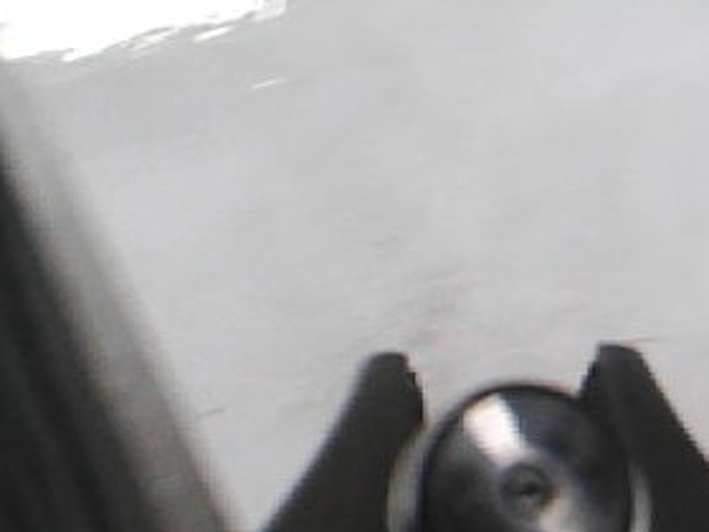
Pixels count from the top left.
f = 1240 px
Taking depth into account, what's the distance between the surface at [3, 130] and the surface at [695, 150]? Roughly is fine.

317 millimetres

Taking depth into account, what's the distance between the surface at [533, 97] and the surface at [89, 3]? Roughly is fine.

260 millimetres

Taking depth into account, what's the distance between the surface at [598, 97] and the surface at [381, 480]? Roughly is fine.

296 millimetres

